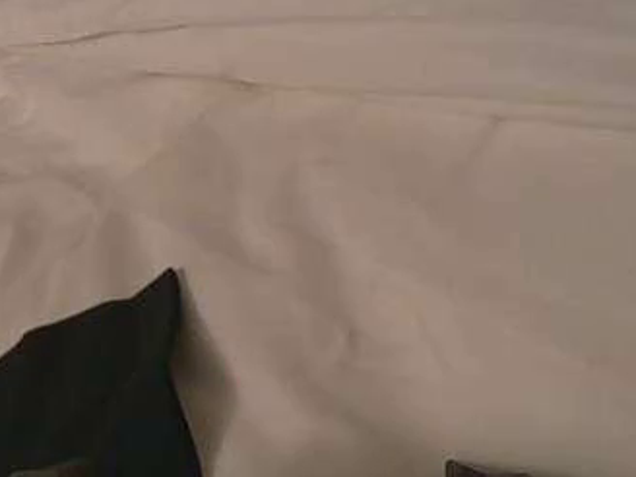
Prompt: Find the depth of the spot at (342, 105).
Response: 334 mm from the camera.

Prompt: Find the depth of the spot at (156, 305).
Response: 298 mm from the camera.

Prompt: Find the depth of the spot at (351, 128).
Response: 320 mm from the camera.

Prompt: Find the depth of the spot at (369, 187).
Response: 290 mm from the camera.

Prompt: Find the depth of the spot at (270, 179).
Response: 328 mm from the camera.

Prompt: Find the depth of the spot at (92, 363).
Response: 294 mm from the camera.

